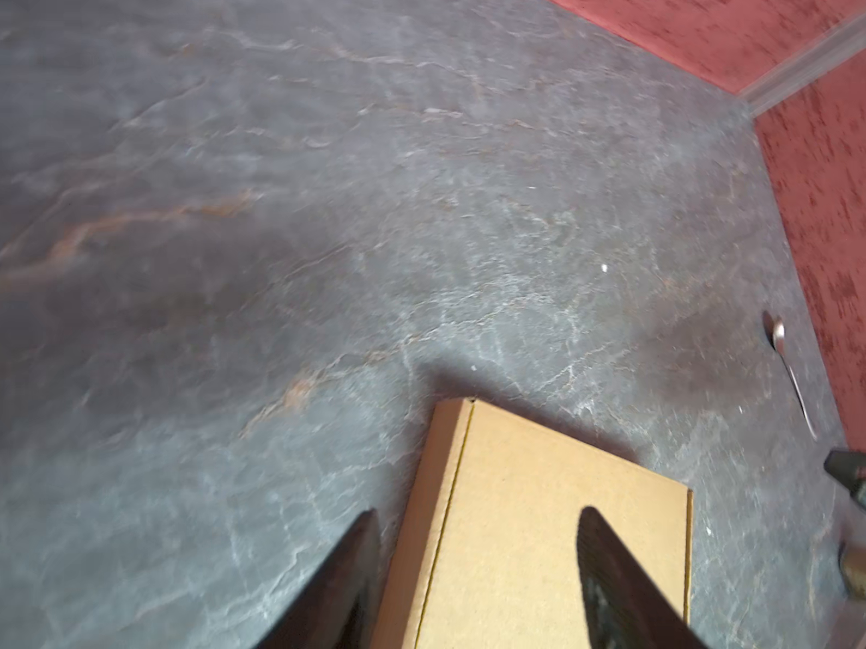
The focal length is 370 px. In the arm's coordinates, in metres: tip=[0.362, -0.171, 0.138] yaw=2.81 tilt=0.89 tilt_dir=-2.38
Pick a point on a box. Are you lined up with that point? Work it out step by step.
Box: pixel (484, 577)
Going straight down, the gripper lands at: (358, 483)
Error right in the image ≈ 0.055 m
Error up in the image ≈ -0.040 m
Image right, in the arm's axes = (cos(yaw), sin(yaw)) = (cos(2.81), sin(2.81)) = (-0.946, 0.326)
Image up, in the arm's axes = (-sin(yaw), cos(yaw)) = (-0.326, -0.946)
Move = error right × image right + error up × image up = 0.055 × (-0.946, 0.326) + (-0.040) × (-0.326, -0.946) = (-0.039, 0.056) m
New position = tip + move = (0.362, -0.171) + (-0.039, 0.056) = (0.323, -0.115) m
Distance to move = √((-0.039)² + 0.056²) = 0.068 m
Lined up (within 0.02 m)? 0.068 ≥ 0.02, so no
